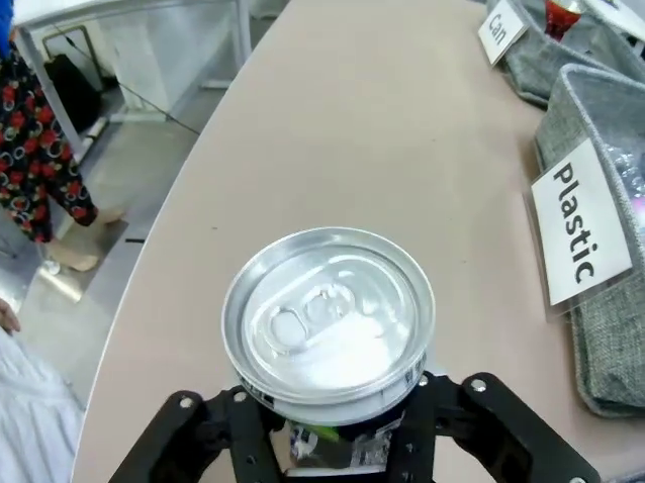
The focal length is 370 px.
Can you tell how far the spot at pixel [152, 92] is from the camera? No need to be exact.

151 cm

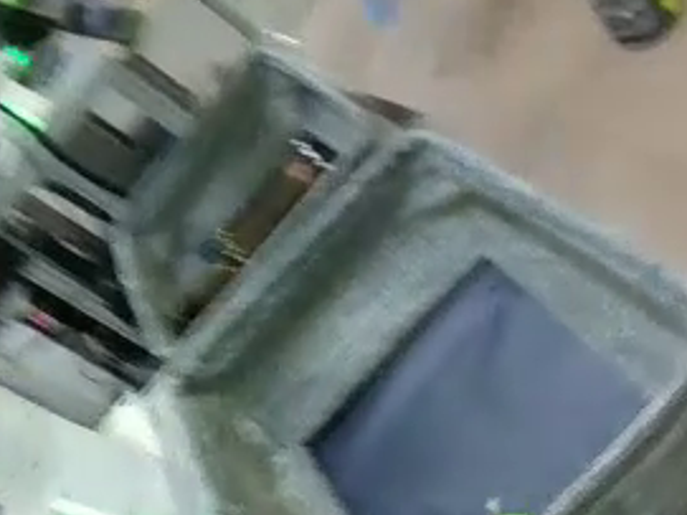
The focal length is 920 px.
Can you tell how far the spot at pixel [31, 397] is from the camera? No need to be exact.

233 cm

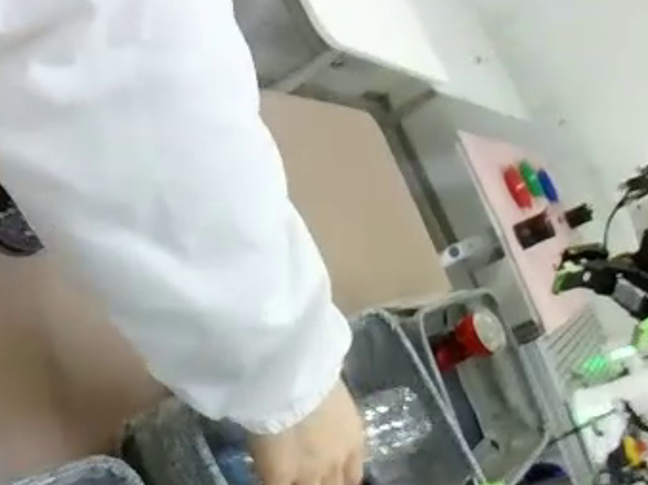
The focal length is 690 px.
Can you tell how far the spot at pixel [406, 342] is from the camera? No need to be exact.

61 cm

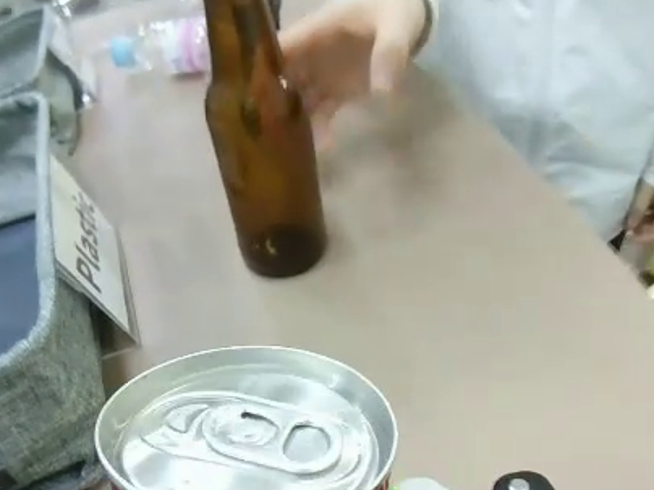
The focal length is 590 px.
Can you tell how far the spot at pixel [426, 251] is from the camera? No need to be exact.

36 cm

